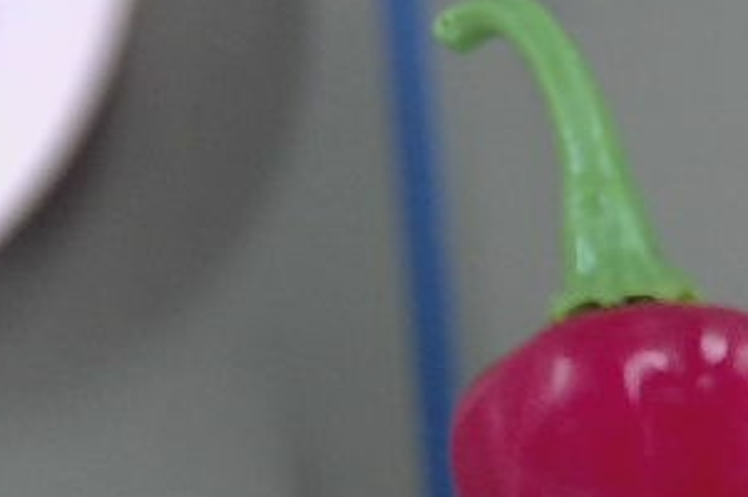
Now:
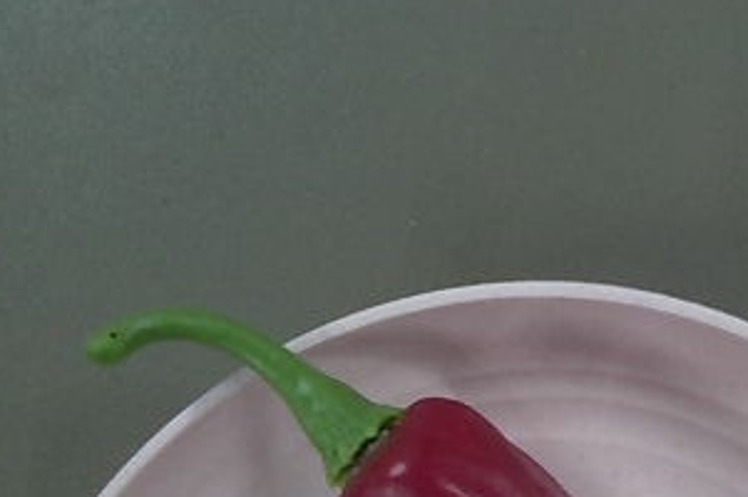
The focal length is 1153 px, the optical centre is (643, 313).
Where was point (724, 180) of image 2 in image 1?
out of view
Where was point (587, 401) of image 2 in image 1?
out of view
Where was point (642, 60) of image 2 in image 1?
out of view
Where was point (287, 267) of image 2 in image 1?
out of view
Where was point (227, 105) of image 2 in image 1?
out of view
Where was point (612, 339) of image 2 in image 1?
out of view
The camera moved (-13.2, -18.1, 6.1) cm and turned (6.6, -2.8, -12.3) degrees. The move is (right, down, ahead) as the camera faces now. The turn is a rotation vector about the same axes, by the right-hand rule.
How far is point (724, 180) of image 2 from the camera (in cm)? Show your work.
In image 1: out of view, so can't triangulate
Depth ≈ 24.2 cm
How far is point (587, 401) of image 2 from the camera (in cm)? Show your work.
In image 1: out of view, so can't triangulate
Depth ≈ 22.8 cm
